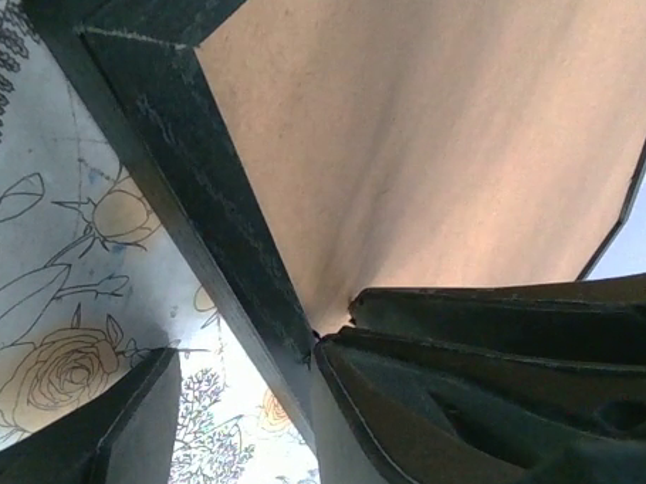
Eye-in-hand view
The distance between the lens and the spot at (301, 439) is 240 mm.
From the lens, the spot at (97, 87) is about 87 mm away.
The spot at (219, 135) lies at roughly 105 mm from the camera.
